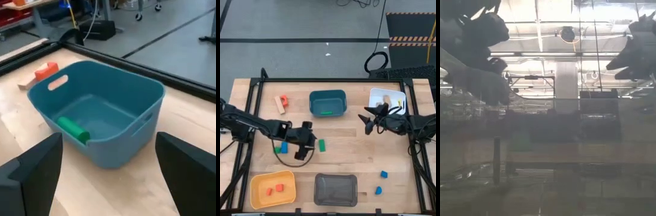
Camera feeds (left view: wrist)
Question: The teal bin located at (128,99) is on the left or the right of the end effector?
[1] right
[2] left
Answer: 1

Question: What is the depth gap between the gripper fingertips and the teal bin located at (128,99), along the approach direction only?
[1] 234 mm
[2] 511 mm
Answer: 1

